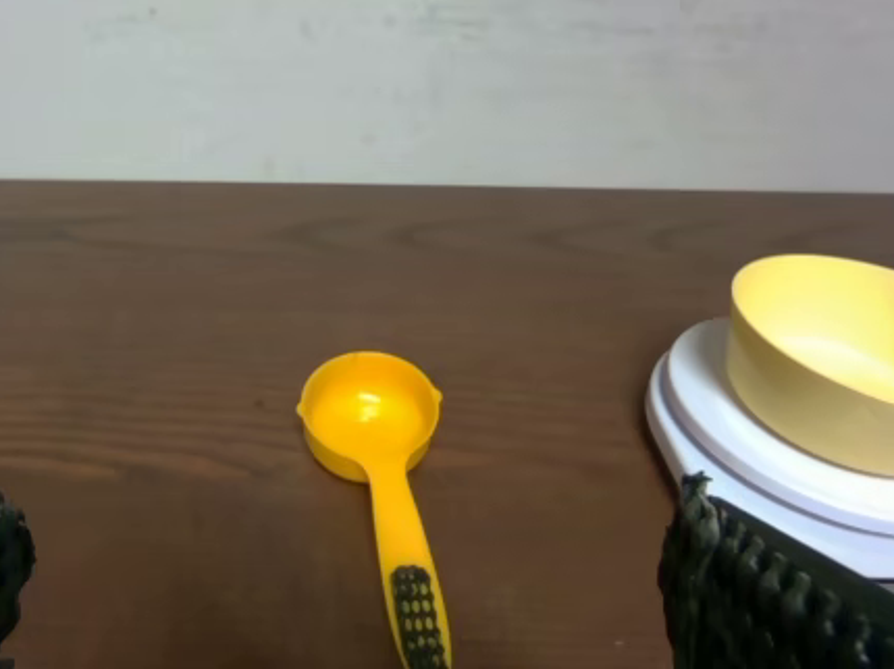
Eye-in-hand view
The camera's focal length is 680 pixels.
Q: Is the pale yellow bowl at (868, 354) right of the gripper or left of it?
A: Right for the pale yellow bowl at (868, 354).
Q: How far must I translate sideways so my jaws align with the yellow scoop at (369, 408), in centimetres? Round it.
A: Maybe 1 centimetre right.
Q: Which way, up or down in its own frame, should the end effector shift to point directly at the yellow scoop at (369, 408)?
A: The gripper should go down.
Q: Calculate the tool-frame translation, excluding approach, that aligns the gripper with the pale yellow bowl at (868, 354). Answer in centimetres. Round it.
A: Move 25 centimetres right and 10 centimetres down.
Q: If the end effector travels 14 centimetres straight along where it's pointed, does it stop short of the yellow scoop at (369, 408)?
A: Yes.
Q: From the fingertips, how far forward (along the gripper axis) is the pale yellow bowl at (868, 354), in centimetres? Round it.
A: Approx. 21 centimetres.
